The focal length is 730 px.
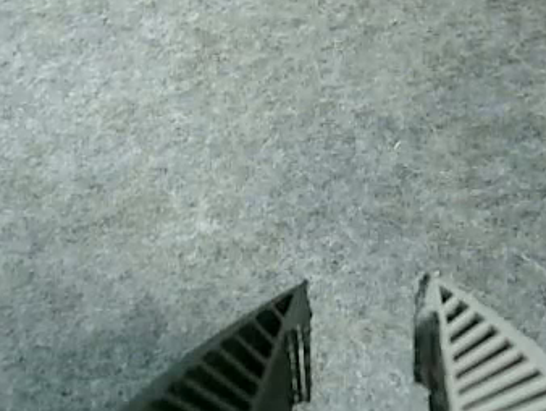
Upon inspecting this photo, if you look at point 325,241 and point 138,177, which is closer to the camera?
point 325,241

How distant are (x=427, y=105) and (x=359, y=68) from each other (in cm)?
2.9

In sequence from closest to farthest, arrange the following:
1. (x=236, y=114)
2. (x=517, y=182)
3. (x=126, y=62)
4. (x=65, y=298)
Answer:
(x=517, y=182) < (x=65, y=298) < (x=236, y=114) < (x=126, y=62)

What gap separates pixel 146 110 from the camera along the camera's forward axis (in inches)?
10.28

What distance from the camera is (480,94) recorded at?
8.96 inches

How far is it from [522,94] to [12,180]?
173 millimetres

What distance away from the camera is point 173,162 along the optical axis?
0.806 feet

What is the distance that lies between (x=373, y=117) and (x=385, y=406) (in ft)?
0.31

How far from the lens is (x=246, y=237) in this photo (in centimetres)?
22.3

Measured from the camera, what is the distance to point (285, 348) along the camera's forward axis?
120 mm

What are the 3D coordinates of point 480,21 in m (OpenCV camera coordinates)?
(0.071, -0.063, 0.244)

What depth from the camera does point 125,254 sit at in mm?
232

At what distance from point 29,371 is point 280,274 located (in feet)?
0.25

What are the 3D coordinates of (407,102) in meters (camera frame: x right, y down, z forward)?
(0.044, -0.033, 0.233)

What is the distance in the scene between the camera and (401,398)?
186mm

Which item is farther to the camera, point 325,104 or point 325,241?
point 325,104

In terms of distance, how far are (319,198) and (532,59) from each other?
0.275ft

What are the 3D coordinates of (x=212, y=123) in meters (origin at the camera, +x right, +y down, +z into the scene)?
(-0.020, -0.028, 0.250)

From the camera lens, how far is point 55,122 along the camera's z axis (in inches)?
10.60

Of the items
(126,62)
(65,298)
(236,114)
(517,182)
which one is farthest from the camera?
(126,62)

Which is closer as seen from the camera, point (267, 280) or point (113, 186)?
point (267, 280)

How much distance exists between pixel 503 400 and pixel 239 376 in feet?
0.13

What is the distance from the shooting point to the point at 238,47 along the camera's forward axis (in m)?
0.27
